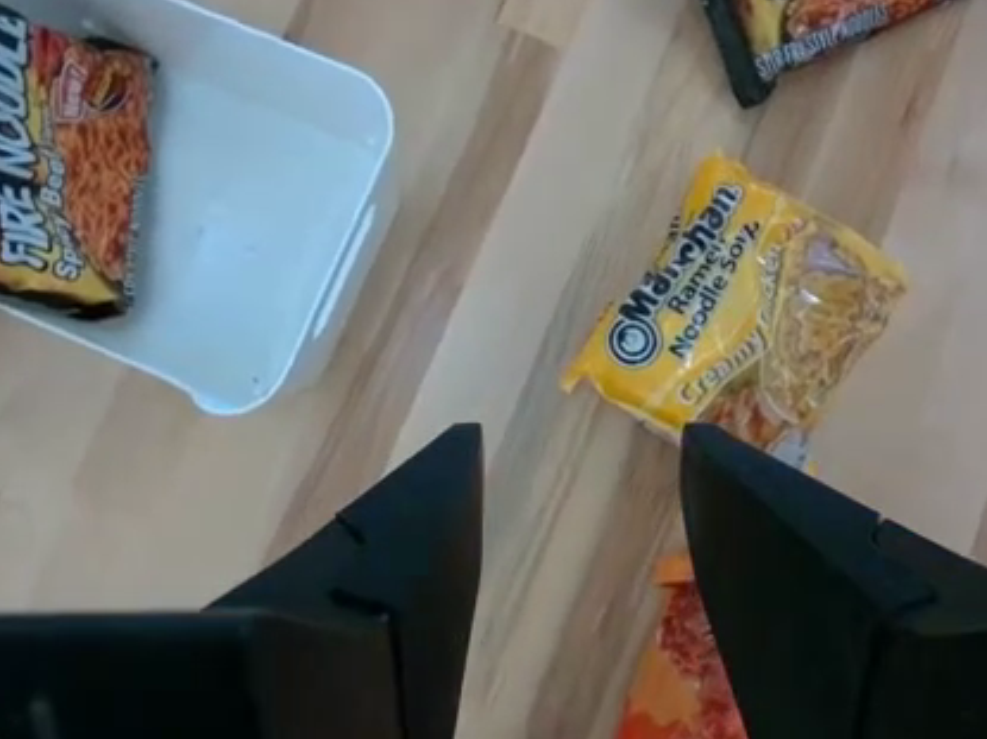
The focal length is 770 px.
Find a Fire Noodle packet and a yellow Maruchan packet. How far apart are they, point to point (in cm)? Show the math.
Fire Noodle packet: at (5, 153), depth ≈ 29.7 cm
Yellow Maruchan packet: at (745, 326), depth ≈ 32.5 cm
Gap in the image plane ≈ 30.3 cm
Depth gap = 32.5 - 29.7 = 2.8 cm
Total distance = √(gap in the image plane² + depth gap²) = √(30.3² + 2.8²) = 30.4 cm
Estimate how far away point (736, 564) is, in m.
0.09
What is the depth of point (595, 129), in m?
0.38
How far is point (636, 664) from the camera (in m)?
0.34
